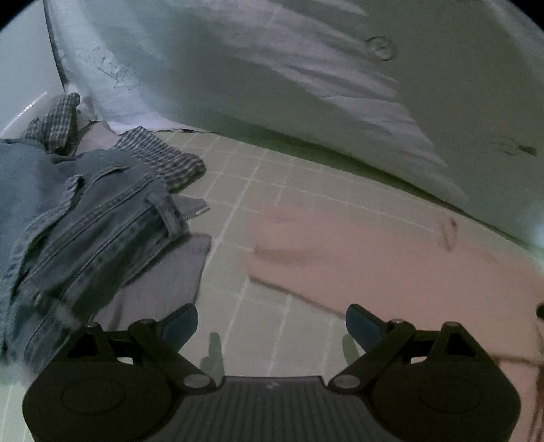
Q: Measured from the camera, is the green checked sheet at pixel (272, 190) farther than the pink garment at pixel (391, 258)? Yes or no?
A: Yes.
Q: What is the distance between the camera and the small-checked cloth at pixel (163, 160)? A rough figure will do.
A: 11 inches.
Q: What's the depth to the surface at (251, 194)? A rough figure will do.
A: 11 inches.
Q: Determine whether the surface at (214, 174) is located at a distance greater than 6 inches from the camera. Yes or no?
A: Yes.
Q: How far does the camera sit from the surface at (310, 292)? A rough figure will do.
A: 8 inches.
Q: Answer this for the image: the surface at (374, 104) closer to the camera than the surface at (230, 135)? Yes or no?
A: Yes.
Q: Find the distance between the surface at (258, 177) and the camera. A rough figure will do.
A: 11 inches.
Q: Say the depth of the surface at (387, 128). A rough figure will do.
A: 10 inches.
